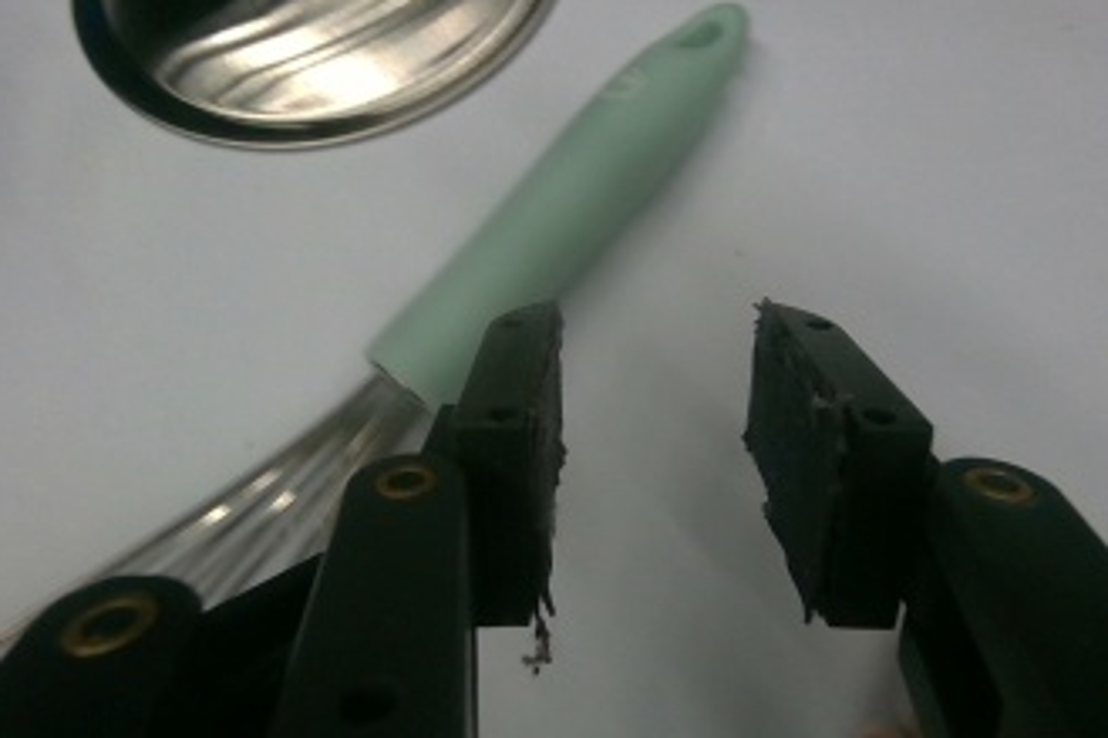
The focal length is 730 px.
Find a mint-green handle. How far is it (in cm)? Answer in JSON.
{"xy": [604, 170], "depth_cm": 17.0}
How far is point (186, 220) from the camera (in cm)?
18.5
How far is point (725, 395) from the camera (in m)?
0.161
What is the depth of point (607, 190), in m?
0.170
